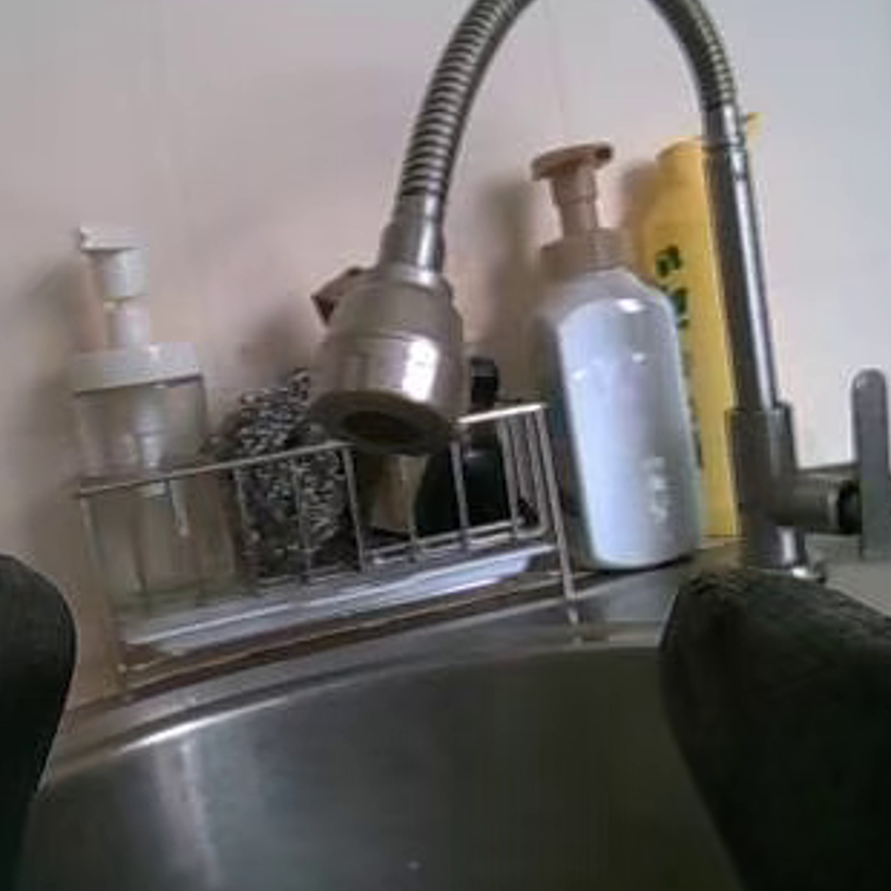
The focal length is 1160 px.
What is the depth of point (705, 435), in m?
0.541
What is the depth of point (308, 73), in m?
0.539
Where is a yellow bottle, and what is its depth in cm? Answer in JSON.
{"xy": [673, 228], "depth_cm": 54.1}
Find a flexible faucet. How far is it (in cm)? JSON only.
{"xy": [392, 352], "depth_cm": 28.9}
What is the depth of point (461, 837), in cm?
45.6
